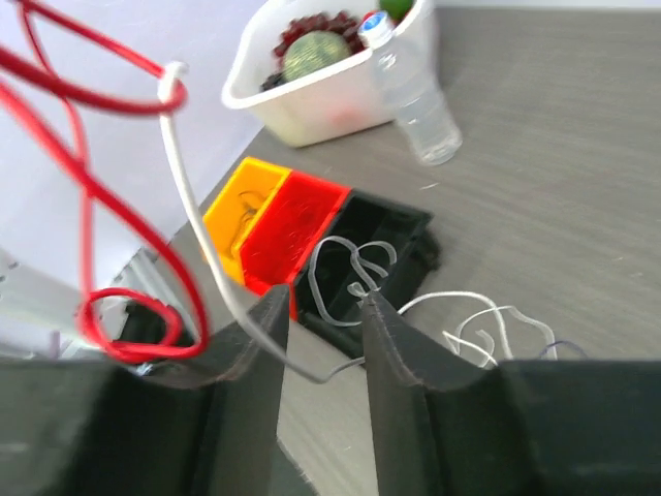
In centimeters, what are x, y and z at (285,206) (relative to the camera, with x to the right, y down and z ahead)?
(-6.7, -6.0, 58.6)

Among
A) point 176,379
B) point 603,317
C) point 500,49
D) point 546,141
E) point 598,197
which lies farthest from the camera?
point 500,49

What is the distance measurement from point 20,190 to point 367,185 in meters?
0.585

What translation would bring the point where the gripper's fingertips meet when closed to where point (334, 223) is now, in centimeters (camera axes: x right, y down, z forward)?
(0.5, -4.7, 34.8)

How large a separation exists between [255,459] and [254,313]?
3.7 centimetres

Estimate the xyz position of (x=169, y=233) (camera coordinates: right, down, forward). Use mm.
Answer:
(-353, -32, 879)

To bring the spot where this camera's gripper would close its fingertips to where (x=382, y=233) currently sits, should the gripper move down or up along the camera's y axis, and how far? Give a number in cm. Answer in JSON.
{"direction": "up", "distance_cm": 3.7}

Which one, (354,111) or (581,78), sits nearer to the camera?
(581,78)

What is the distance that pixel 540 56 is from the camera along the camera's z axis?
21.63 inches

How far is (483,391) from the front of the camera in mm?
43

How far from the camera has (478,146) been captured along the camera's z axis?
20.97 inches

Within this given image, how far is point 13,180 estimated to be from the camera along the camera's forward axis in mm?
666

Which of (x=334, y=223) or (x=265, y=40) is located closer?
(x=334, y=223)

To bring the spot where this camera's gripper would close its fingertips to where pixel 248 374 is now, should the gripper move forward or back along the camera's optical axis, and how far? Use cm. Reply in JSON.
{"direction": "back", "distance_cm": 6.6}

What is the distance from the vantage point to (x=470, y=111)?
1.863ft

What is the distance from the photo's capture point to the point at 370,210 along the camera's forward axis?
507mm

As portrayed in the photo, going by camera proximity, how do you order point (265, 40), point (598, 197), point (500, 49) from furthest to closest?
point (265, 40), point (500, 49), point (598, 197)

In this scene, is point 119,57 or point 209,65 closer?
point 119,57

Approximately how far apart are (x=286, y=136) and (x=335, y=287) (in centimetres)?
30.1

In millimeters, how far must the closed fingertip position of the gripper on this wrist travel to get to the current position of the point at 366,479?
347

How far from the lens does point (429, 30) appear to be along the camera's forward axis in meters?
0.537

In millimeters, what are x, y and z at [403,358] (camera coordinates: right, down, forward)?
(15, 23, 84)

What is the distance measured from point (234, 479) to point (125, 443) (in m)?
0.045

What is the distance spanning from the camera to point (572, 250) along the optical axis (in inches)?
16.31

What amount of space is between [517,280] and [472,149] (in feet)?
0.651

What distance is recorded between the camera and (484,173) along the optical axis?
0.510 metres

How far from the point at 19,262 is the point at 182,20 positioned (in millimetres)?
528
